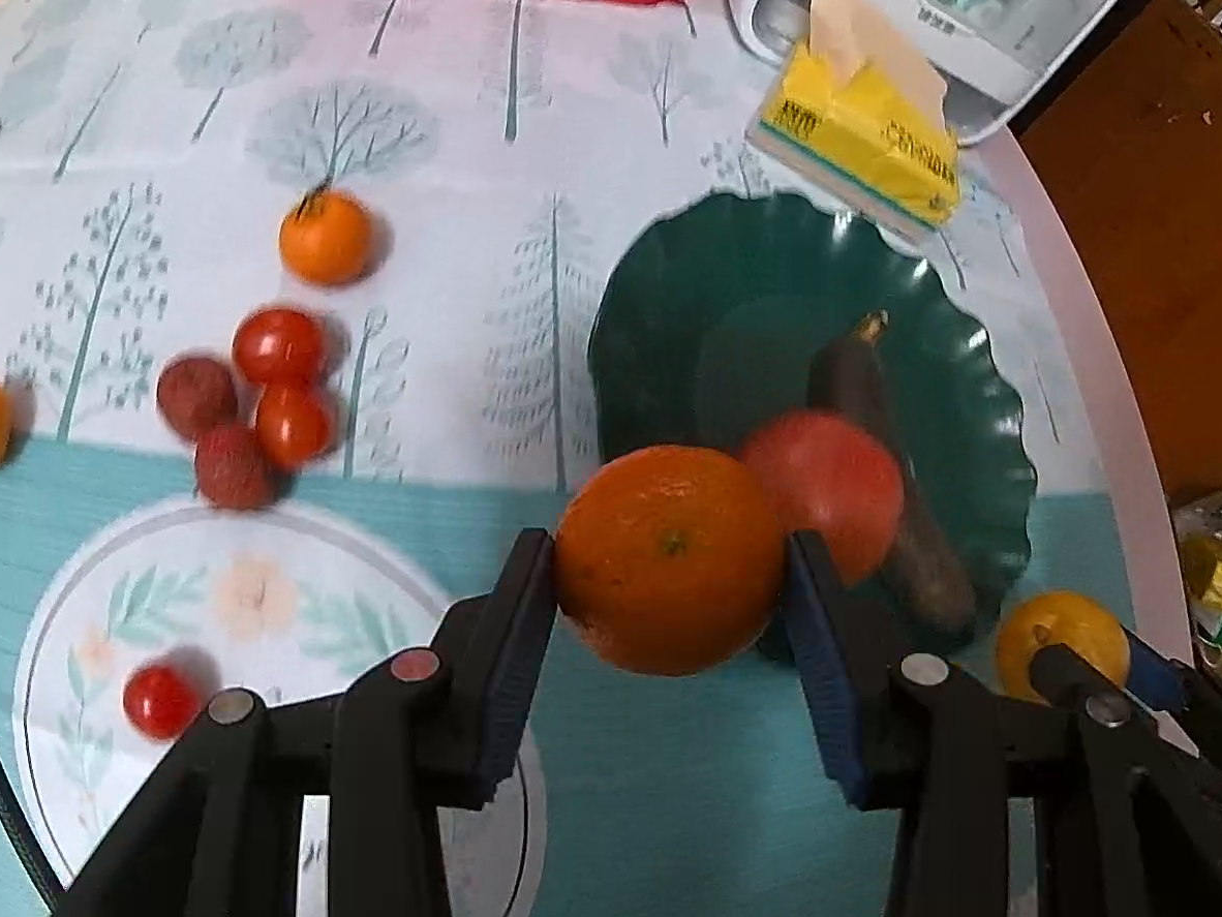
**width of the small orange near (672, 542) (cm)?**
approx. 4.1 centimetres

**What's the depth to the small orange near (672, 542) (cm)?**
approx. 10.7 centimetres

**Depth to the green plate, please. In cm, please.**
approx. 29.4 centimetres

